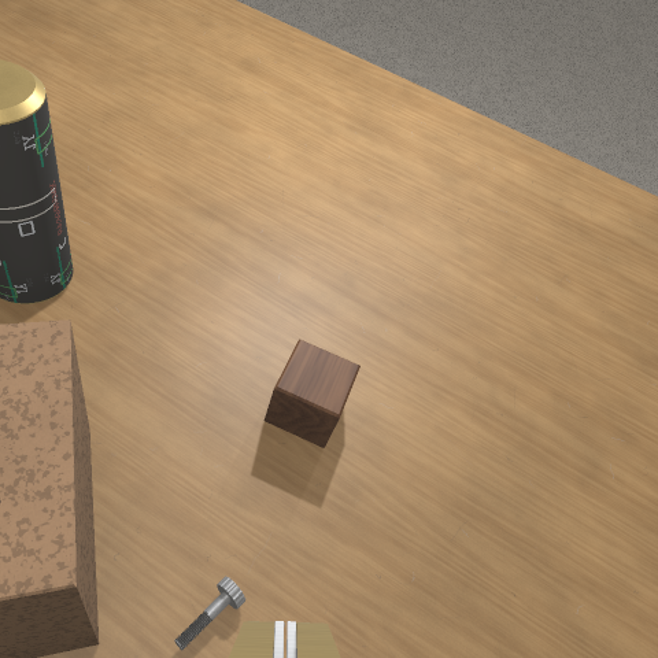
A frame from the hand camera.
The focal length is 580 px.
fingertip-to-cube @ <311, 394> distance ... 193 millimetres.
fingertip-to-bolt @ <213, 610> lateral offset ... Left: 34 millimetres.
gripper tip distance to pixel <158, 547> ... 183 millimetres.
vertical aim offset for the can @ <4, 174>, gripper frame ... Up: 118 millimetres.
the box @ <7, 554> distance from fingertips ... 106 millimetres.
required fingertip move to reach pixel <102, 340> ... Left: 114 millimetres; up: 28 millimetres; forward: 237 millimetres.
the can @ <4, 174> lateral offset relative to the gripper ... Left: 139 millimetres.
